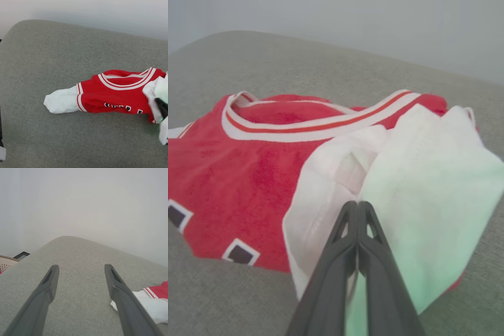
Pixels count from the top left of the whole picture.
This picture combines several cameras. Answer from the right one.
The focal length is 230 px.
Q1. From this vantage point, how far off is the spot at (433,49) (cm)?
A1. Approximately 40 centimeters

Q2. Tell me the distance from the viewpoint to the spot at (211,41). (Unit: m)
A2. Approximately 0.45 meters

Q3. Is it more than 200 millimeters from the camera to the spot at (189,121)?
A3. Yes

